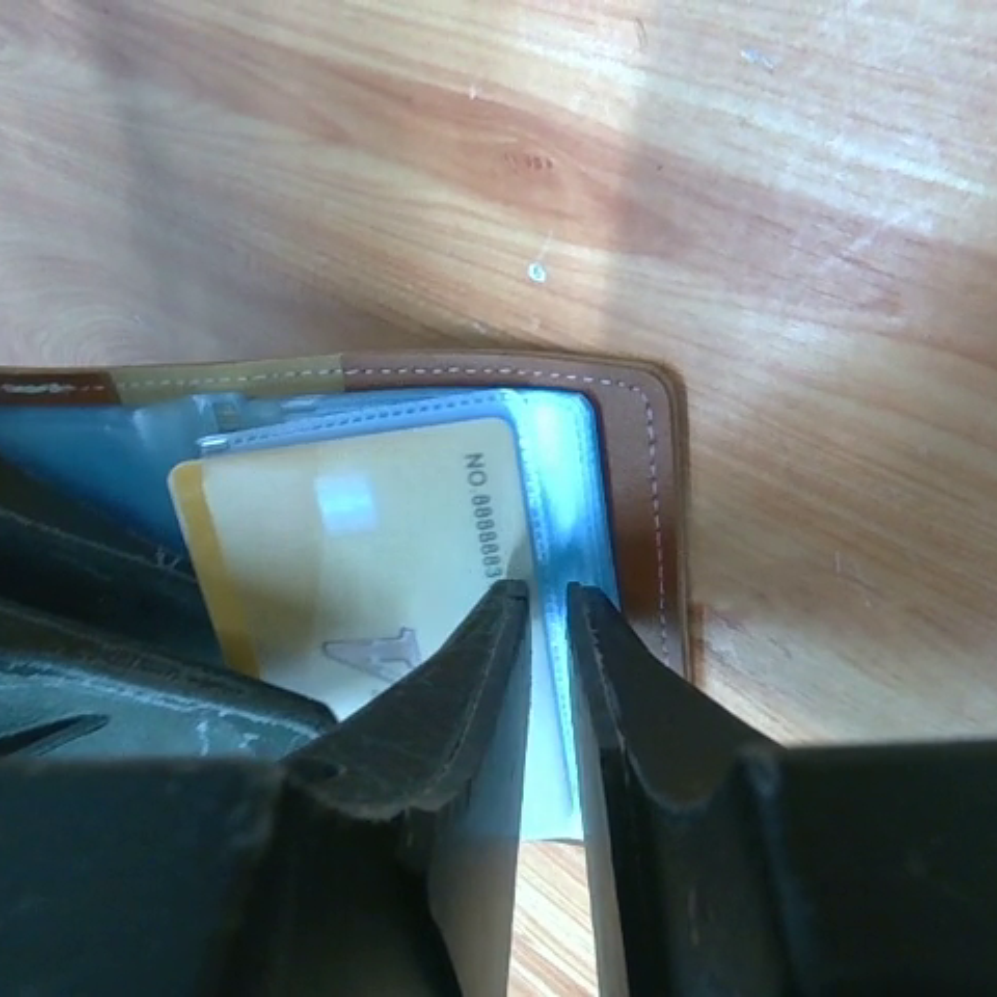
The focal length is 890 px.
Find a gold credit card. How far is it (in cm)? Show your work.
Location: (360, 530)
Endpoints: (204, 597), (531, 550)
Size in the image = √((531 − 204)² + (597 − 550)²) = 330 px
Actual size ≈ 5.4 cm
Distance = focal length × actual size / size in the image = 890 × 5.4 / 330 = 14.6 cm
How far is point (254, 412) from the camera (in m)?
0.144
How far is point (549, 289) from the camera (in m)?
0.132
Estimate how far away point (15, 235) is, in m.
0.234
